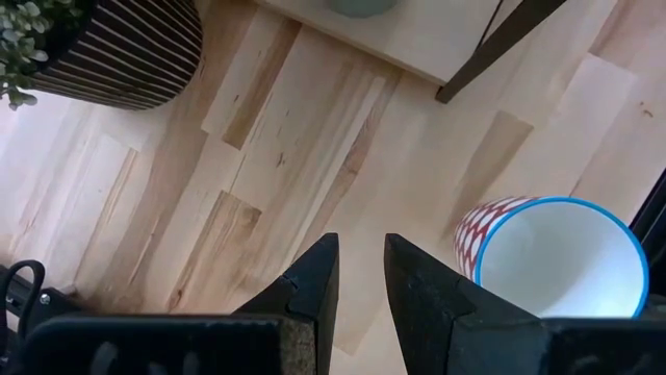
Question: Counting the small green plant seen at [28, 17] and the red-and-white checked mug seen at [546, 249], how many lie further right in the image than the red-and-white checked mug seen at [546, 249]: one or none?
Answer: None

Question: To get the dark metal bar seen at [514, 29] out of the picture by the shortest sideways route, do I slide it left or right?
Answer: Right

Question: Should a gripper that must stay clear of the red-and-white checked mug seen at [546, 249] avoid moving left from the small green plant seen at [28, 17], as seen by the camera?
Answer: No

Question: If a sensor reports each object's distance from the lens in meters, which reading would be lower, the dark metal bar seen at [514, 29] or the red-and-white checked mug seen at [546, 249]?
Answer: The dark metal bar

Question: Suppose the gripper picks items starting from the bottom of the frame and working up. Which of the red-and-white checked mug seen at [546, 249] or the small green plant seen at [28, 17] does it pick second?
Answer: The small green plant

